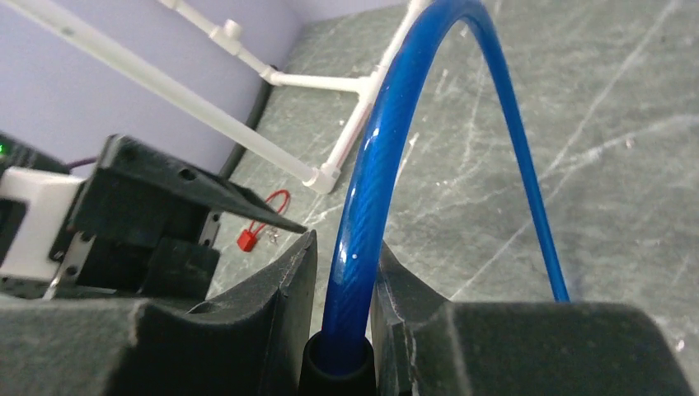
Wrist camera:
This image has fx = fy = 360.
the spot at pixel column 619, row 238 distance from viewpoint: 330 millimeters.
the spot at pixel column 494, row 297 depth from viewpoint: 378 millimeters.
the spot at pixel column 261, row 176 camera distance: 766 millimeters.
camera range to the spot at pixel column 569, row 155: 387 millimeters.
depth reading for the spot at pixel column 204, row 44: 790 millimeters.
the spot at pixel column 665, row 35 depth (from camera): 375 millimeters.
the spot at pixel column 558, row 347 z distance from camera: 31 millimeters.
